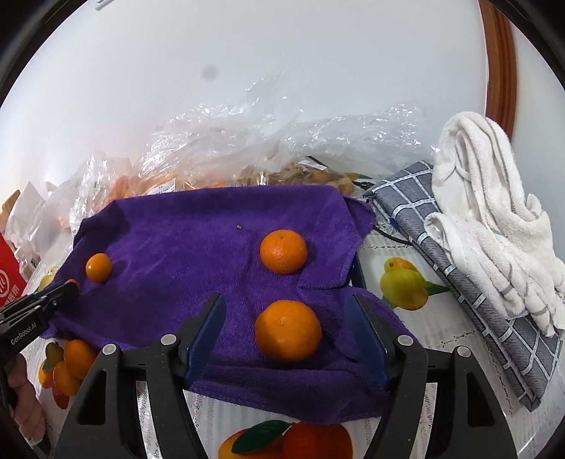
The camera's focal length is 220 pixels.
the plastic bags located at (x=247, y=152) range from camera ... 25.8 cm
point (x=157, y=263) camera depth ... 20.2 cm
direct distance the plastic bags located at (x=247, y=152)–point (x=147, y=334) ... 23.2 cm
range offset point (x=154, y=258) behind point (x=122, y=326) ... 6.5 cm
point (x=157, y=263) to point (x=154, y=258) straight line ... 1.1 cm
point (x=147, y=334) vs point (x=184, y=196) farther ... Point (x=184, y=196)
